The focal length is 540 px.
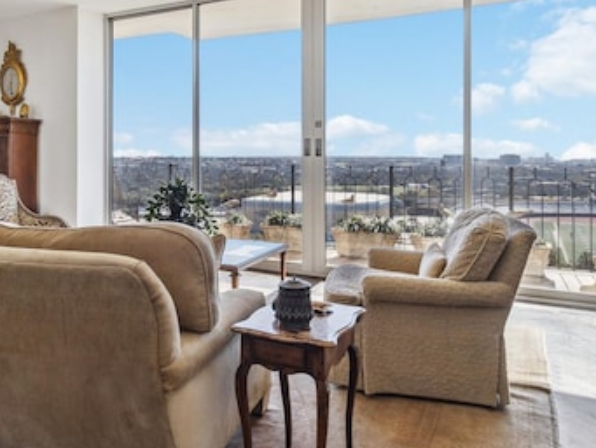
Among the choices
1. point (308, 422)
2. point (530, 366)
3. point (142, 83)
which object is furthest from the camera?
point (142, 83)

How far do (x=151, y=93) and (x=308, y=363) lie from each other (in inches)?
174

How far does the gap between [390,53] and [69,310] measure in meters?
3.86

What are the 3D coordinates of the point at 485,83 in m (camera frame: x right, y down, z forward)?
(1.39, -1.09, 4.39)

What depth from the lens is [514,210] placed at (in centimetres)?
447

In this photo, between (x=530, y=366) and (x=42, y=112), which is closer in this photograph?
(x=530, y=366)

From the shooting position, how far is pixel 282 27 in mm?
4901

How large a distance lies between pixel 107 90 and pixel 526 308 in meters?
4.34

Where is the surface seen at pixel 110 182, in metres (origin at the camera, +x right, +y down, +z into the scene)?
(-2.06, -0.45, 5.71)

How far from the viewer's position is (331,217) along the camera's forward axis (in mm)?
4918

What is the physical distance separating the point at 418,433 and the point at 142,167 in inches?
162

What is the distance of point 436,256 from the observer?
2920 millimetres

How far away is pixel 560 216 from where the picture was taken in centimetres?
449

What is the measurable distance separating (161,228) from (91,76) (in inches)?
170

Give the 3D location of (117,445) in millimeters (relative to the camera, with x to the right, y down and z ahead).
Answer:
(-531, 645, 1581)

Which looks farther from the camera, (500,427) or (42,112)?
(42,112)

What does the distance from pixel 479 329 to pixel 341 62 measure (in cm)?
287

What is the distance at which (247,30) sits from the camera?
504 centimetres

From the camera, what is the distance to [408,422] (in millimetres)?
2437

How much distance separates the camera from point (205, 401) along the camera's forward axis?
1686mm

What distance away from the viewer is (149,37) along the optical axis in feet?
17.8

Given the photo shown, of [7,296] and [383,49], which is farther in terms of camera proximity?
[383,49]

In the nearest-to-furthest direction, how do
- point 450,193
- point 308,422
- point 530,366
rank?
point 308,422
point 530,366
point 450,193
